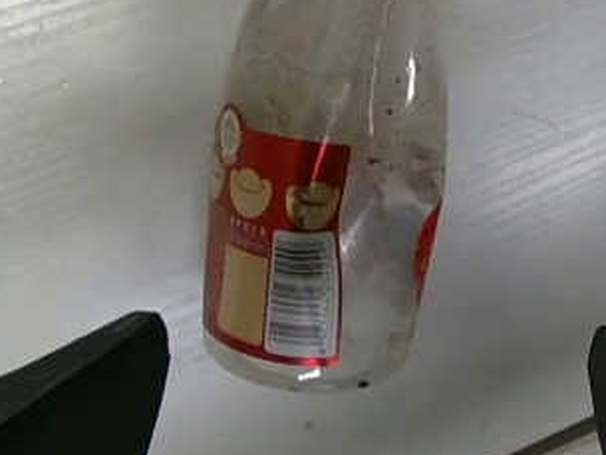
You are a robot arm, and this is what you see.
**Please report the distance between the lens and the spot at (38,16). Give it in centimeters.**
21.3 cm.

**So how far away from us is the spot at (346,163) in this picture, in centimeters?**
18.7 cm.

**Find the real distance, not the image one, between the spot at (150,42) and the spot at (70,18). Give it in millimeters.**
20 mm.

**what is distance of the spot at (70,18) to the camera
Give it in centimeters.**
21.4 cm.

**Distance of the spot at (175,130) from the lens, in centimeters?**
22.6 cm.

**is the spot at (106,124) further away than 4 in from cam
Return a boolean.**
True

